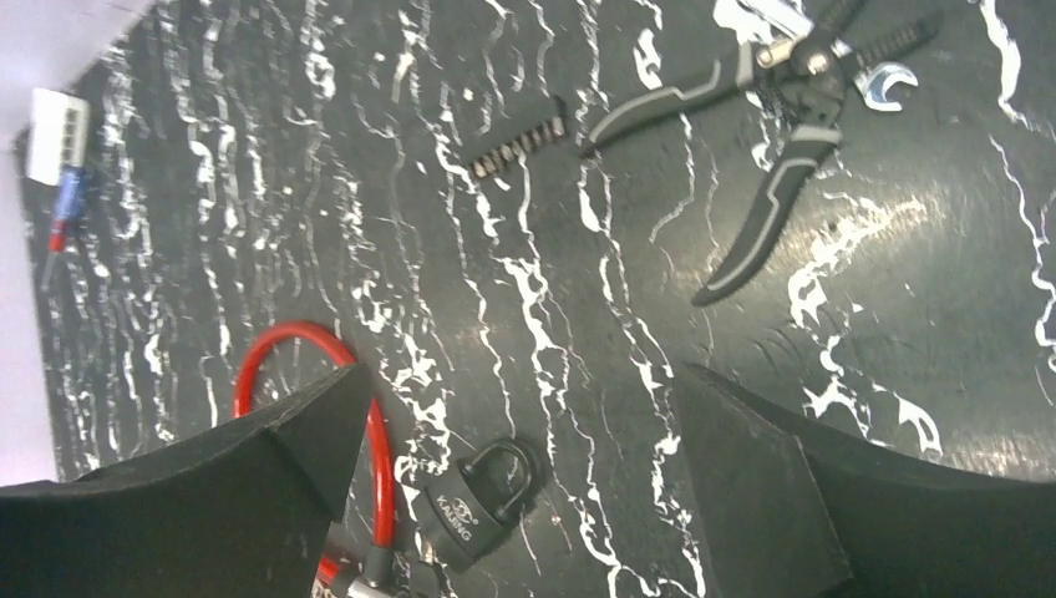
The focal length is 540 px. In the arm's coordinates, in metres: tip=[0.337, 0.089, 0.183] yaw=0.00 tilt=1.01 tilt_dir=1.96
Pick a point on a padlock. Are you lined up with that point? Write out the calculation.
Padlock: at (463, 523)
Where the gripper would land if it went straight down: (679, 345)
Gap right in the picture ≈ -0.128 m
Gap up in the picture ≈ -0.113 m
Picture right, in the arm's axes = (cos(yaw), sin(yaw)) = (cos(0.00), sin(0.00)) = (1.000, 0.000)
Picture up, in the arm's axes = (-sin(yaw), cos(yaw)) = (0.000, 1.000)
Move = gap right × picture right + gap up × picture up = -0.128 × (1.000, 0.000) + (-0.113) × (0.000, 1.000) = (-0.128, -0.113) m
Goal = tip + move = (0.337, 0.089) + (-0.128, -0.113) = (0.209, -0.024) m
Distance to move = √((-0.128)² + (-0.113)²) = 0.171 m
Lined up (within 0.02 m)? 0.171 ≥ 0.02, so no
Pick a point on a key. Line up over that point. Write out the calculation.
Key: at (430, 569)
Where the gripper would land if it went straight down: (679, 345)
Gap right in the picture ≈ -0.176 m
Gap up in the picture ≈ -0.162 m
Picture right, in the arm's axes = (cos(yaw), sin(yaw)) = (cos(0.00), sin(0.00)) = (1.000, 0.000)
Picture up, in the arm's axes = (-sin(yaw), cos(yaw)) = (0.000, 1.000)
Move = gap right × picture right + gap up × picture up = -0.176 × (1.000, 0.000) + (-0.162) × (0.000, 1.000) = (-0.176, -0.162) m
Goal = tip + move = (0.337, 0.089) + (-0.176, -0.162) = (0.161, -0.073) m
Distance to move = √((-0.176)² + (-0.162)²) = 0.239 m
Lined up before the move (within 0.02 m)? 0.239 ≥ 0.02, so no
